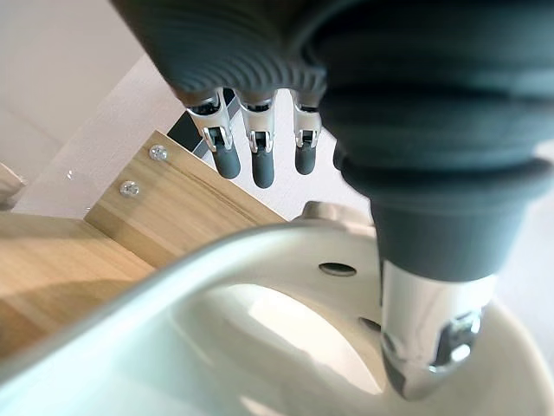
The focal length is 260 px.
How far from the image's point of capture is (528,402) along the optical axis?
69mm

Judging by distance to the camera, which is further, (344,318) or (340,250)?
(344,318)

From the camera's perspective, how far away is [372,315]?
10.3 centimetres

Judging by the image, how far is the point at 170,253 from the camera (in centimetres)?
15.1

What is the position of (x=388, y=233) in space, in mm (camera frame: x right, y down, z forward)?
(24, 4, 61)

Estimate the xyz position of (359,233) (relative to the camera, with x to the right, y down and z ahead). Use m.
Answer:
(0.022, 0.006, 0.078)

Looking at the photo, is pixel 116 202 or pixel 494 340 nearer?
pixel 494 340

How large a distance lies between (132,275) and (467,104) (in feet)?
0.49

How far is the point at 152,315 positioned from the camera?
8.6 centimetres

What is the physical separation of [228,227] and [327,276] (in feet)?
0.27

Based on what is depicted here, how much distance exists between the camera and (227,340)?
0.11 metres

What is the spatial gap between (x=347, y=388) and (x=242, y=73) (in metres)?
0.13

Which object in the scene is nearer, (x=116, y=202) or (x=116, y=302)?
(x=116, y=302)

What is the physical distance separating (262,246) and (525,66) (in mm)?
79

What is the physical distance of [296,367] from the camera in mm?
118

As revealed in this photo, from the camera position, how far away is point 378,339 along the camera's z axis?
0.12m

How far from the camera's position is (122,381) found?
0.213ft

